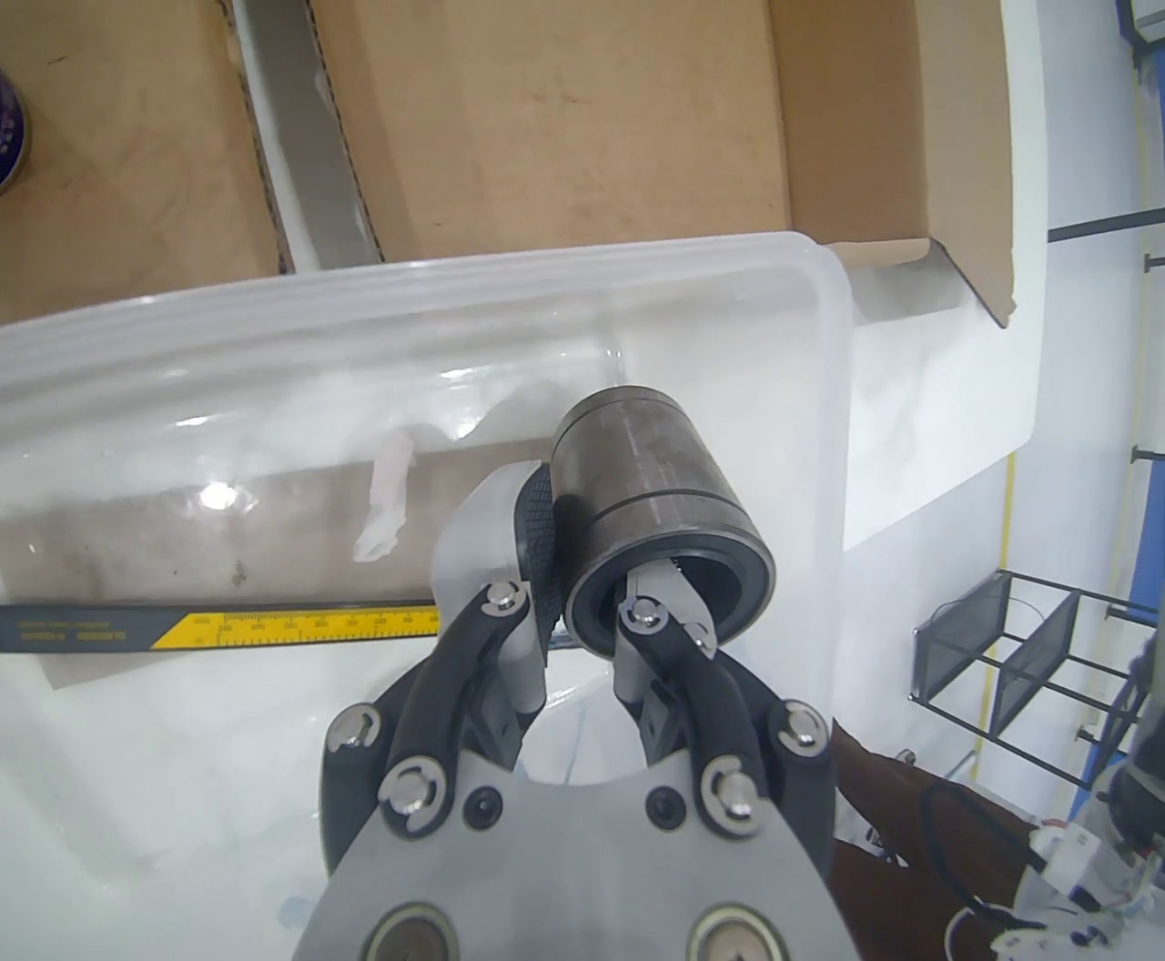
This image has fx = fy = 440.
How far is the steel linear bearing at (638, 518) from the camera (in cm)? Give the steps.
Real size: about 4.9 cm
Edges: (555, 531), (740, 503)
Size in the image = sqrt((740 - 555)^2 + (531 - 503)^2) = 187 px
Depth = focal length * real size / size in the image = 440 * 4.9 / 187 = 11.5 cm
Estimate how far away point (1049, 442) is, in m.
1.892
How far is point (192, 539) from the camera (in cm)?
14.2
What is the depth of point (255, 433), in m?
0.144
